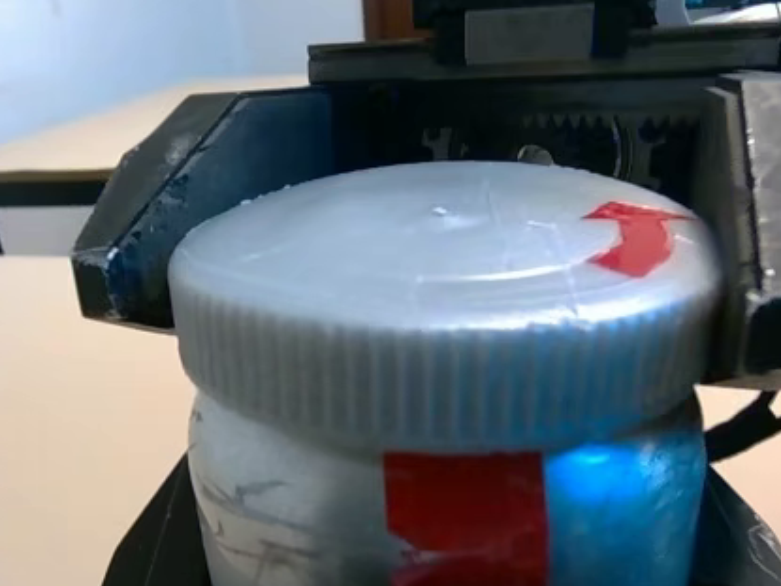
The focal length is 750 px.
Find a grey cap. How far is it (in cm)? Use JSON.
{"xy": [437, 304], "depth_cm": 6.8}
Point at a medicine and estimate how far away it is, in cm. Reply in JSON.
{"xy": [441, 357], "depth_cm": 6.6}
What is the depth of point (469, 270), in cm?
7.4
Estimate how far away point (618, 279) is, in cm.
7.2
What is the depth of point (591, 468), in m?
0.072
